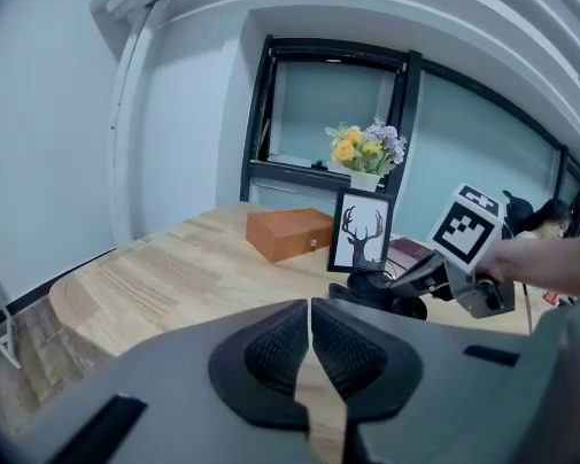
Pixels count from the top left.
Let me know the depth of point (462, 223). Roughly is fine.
13cm

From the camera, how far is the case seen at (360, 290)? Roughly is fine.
32cm

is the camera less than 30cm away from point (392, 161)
no

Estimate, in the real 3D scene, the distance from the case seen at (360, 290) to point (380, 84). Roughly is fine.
123cm

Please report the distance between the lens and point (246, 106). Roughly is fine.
88cm

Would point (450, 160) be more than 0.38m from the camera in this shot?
yes

